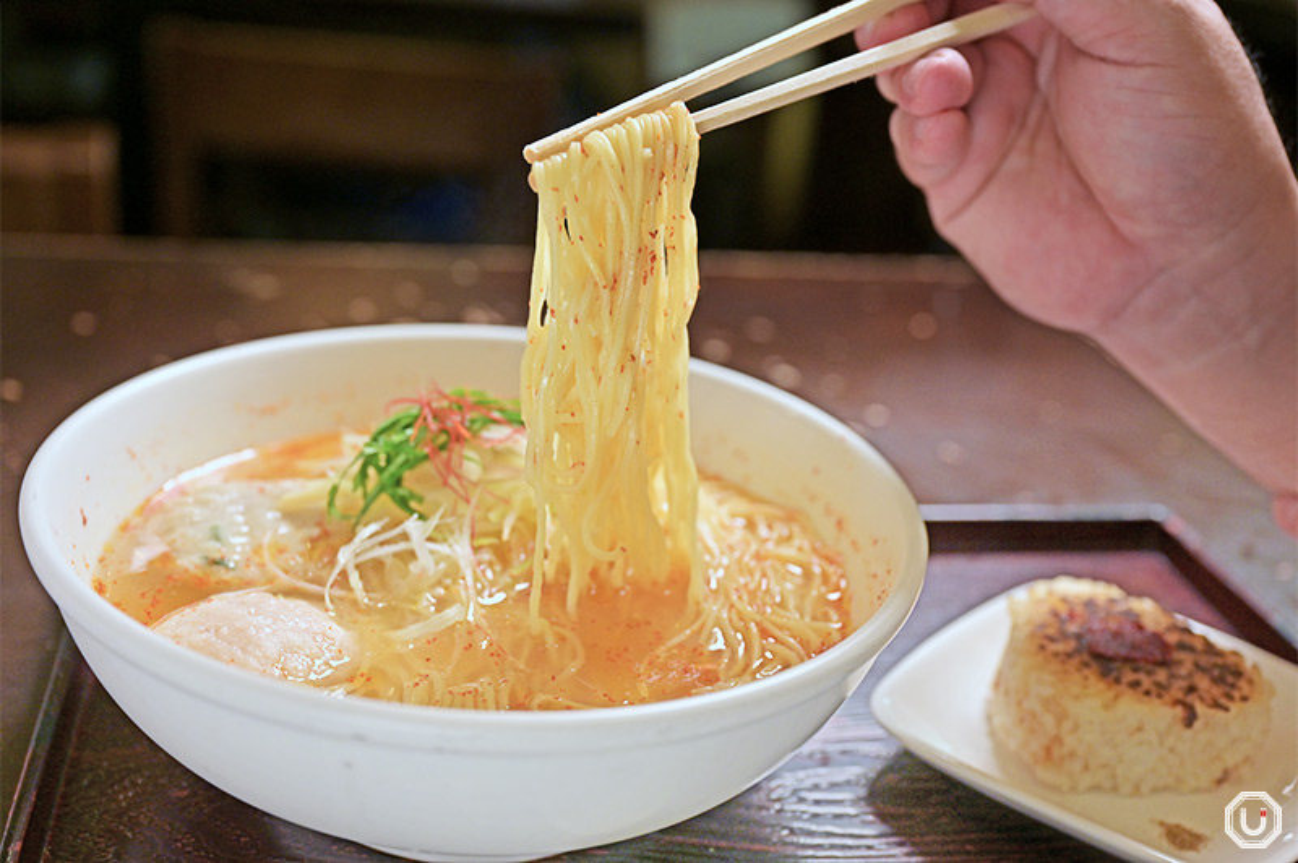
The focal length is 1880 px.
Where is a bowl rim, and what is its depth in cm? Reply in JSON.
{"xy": [440, 719], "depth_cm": 42.5}
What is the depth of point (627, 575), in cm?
57.3
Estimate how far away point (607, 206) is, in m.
0.54
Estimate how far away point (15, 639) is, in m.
0.56
